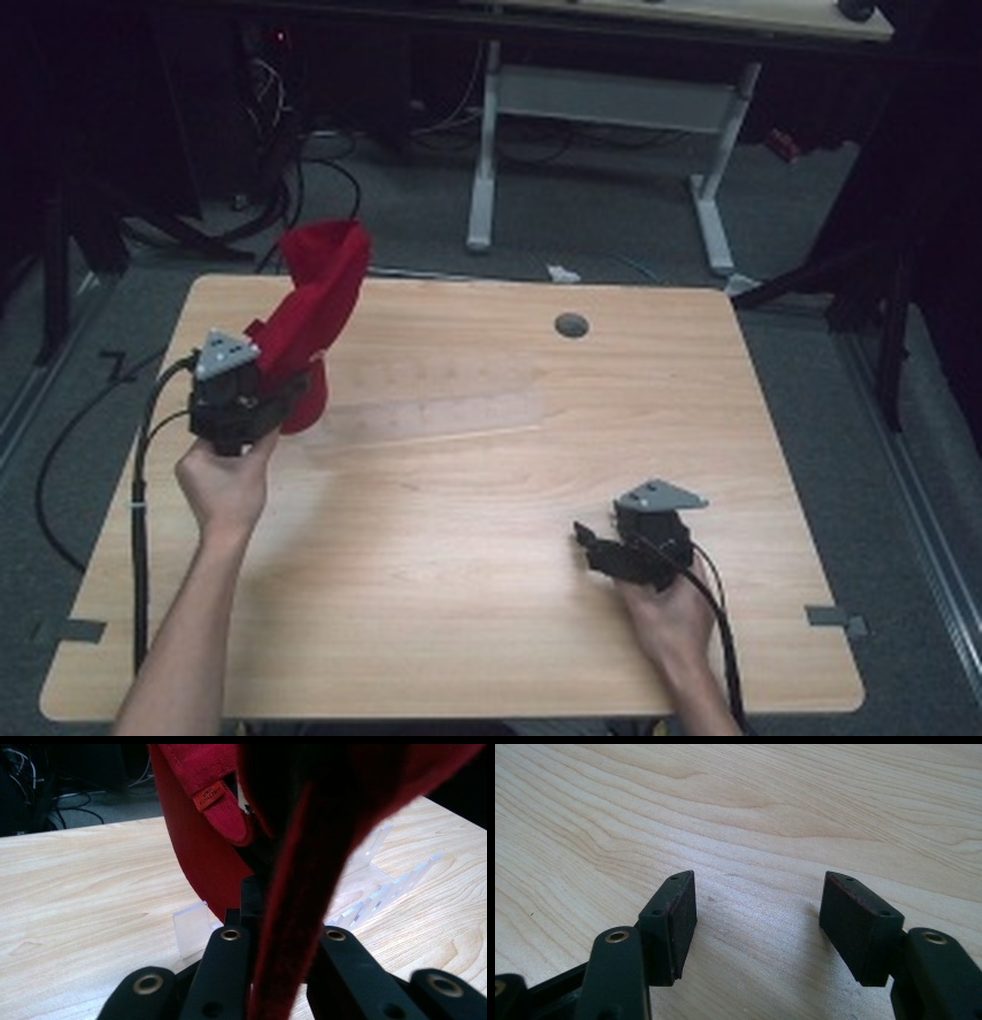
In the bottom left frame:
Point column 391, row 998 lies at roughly 5 cm from the camera.
